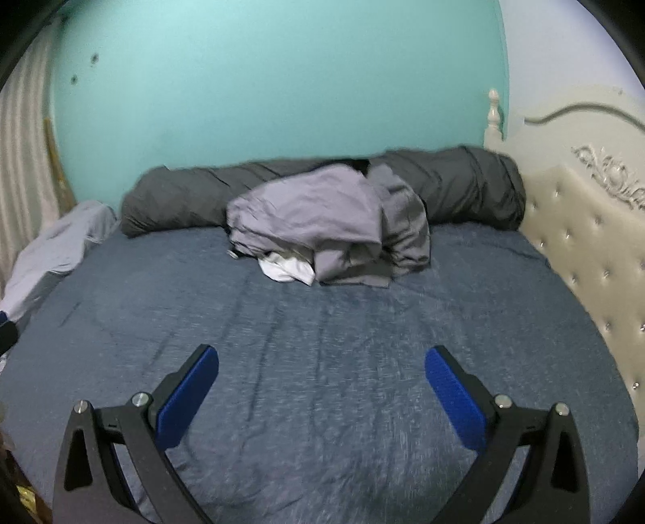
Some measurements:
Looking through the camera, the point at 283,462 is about 288 mm away.
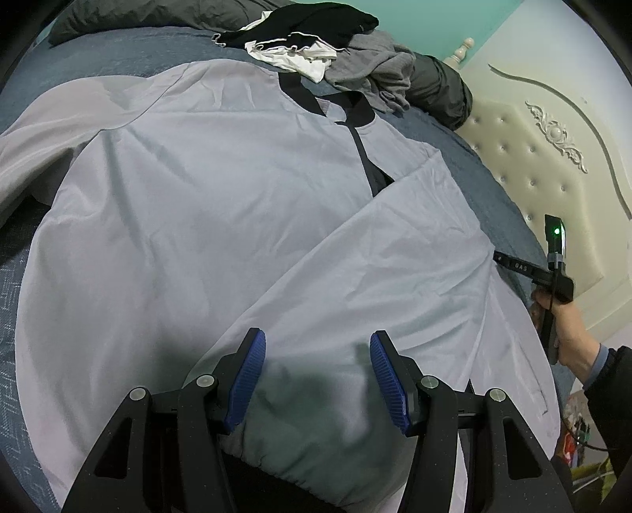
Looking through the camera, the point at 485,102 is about 706 mm away.
